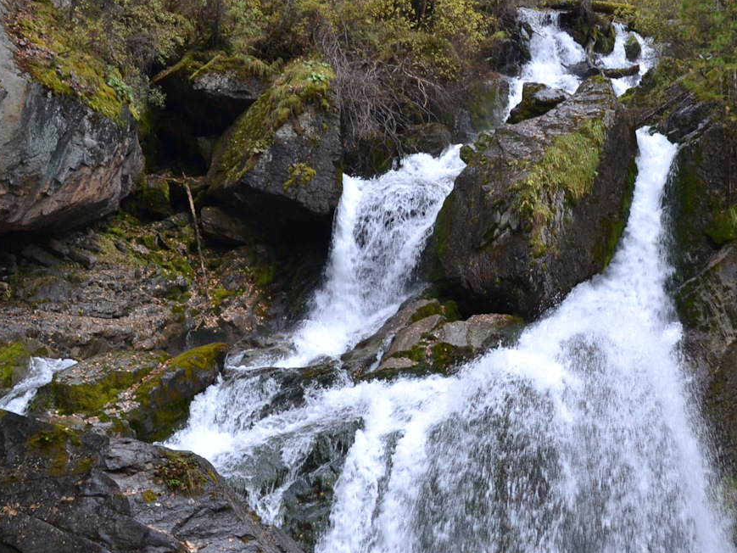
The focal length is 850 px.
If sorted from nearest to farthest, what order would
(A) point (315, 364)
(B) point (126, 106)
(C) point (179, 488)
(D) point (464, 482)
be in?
(C) point (179, 488) < (D) point (464, 482) < (A) point (315, 364) < (B) point (126, 106)

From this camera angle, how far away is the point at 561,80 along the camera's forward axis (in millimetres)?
20960

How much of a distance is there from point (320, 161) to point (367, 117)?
1.64m

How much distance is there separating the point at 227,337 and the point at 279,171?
3.13 meters

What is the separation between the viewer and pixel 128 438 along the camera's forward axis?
7827mm

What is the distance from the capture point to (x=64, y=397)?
37.2ft

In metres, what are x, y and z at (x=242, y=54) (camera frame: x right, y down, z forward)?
(-2.38, -4.36, 17.34)

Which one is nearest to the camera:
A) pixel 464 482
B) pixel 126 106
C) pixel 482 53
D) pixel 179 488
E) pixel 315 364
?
pixel 179 488

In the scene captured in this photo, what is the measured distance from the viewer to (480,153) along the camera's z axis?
14412 mm

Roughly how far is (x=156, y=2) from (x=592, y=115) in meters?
8.21

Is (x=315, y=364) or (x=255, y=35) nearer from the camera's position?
(x=315, y=364)

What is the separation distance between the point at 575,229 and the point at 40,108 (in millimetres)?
8379

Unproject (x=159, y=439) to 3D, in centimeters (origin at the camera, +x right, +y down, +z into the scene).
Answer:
(-259, 209, 1147)

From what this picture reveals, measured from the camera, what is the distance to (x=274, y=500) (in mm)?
10686

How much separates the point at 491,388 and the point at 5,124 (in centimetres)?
792

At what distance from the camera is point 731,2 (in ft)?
45.1

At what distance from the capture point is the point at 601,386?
39.8ft

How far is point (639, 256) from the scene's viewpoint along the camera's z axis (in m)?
14.0

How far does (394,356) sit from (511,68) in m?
11.4

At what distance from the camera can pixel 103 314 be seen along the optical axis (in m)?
15.0

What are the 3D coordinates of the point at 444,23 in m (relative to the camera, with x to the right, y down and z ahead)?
(1.71, -5.48, 18.35)

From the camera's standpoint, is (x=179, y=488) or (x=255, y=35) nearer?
(x=179, y=488)

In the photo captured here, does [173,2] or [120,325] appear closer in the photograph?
[120,325]
